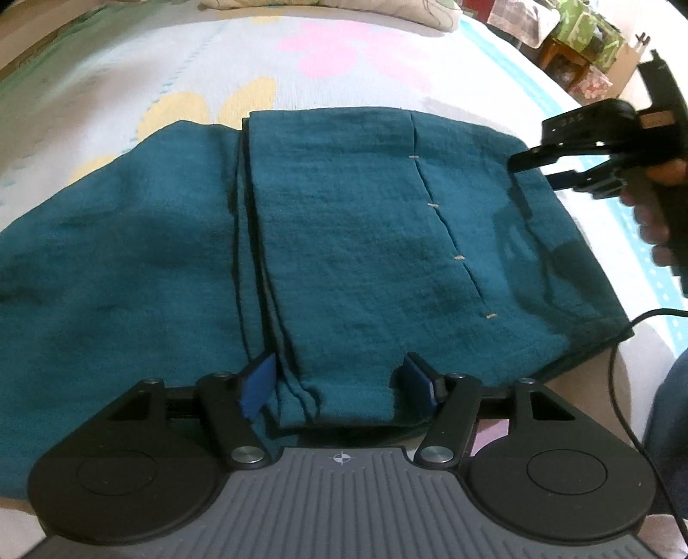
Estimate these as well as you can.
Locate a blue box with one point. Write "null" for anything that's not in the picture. null
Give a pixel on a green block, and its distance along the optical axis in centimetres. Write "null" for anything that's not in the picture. null
